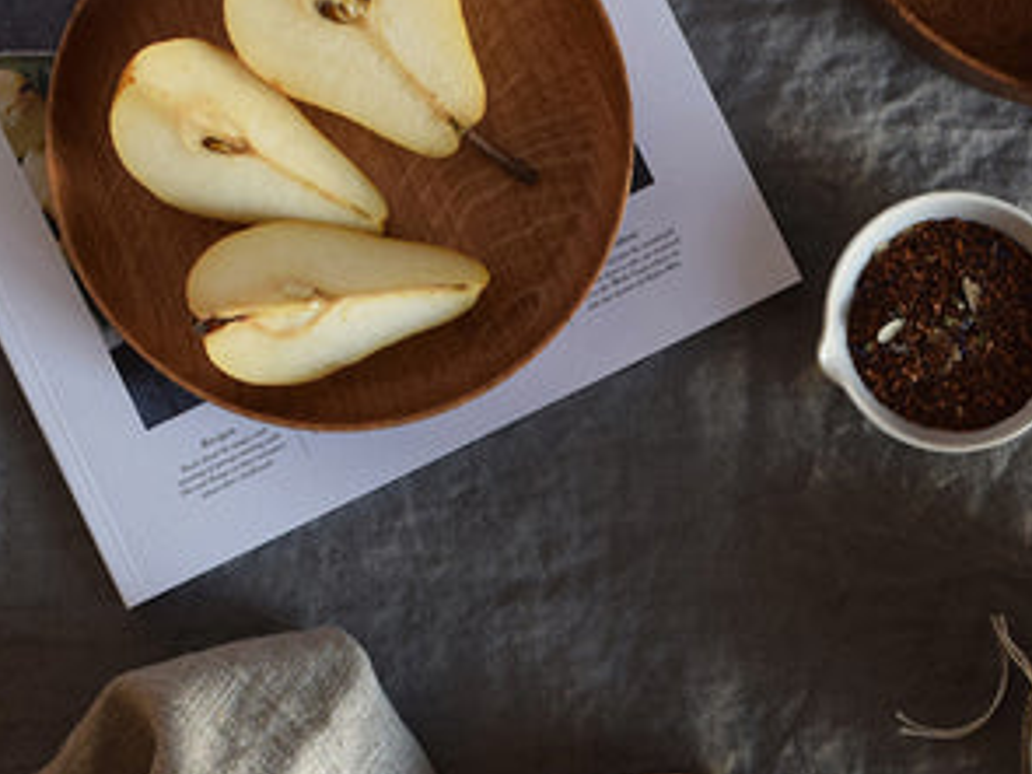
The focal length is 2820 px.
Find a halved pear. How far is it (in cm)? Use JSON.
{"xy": [320, 299], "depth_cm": 78.3}
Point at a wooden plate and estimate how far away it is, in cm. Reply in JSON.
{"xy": [428, 194], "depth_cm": 82.4}
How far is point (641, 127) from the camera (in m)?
0.846
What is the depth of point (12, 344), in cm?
83.6
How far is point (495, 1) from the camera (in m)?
0.825
